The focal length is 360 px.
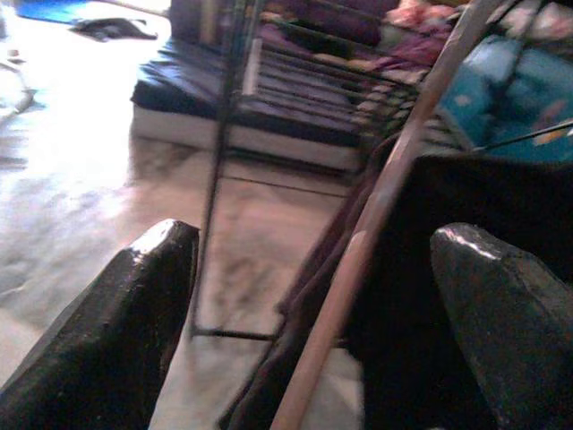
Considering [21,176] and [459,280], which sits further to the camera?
[21,176]

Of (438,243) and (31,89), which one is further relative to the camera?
(31,89)

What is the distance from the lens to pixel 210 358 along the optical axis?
81.1 centimetres

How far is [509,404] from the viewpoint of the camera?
70 millimetres

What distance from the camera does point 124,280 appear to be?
2.57 inches

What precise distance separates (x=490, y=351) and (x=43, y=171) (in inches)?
50.18

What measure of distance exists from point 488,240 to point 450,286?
0.015 meters

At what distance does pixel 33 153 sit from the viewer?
3.698ft

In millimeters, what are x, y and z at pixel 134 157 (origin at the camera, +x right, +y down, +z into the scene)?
(-522, -181, 1244)

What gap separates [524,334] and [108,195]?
1168mm

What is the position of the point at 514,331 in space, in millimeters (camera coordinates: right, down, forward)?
(43, 23, 69)

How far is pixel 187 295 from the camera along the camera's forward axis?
91mm

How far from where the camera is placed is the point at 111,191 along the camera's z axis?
1096 mm

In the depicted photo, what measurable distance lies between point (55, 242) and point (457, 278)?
1043 millimetres

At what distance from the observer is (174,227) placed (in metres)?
0.087

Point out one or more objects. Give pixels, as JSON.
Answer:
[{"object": "wooden hanger bar", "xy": [393, 170]}, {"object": "dark garment", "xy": [483, 205]}]

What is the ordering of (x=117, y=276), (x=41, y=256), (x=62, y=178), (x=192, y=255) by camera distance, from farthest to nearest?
(x=62, y=178) > (x=41, y=256) > (x=192, y=255) > (x=117, y=276)

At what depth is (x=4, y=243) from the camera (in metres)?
0.879
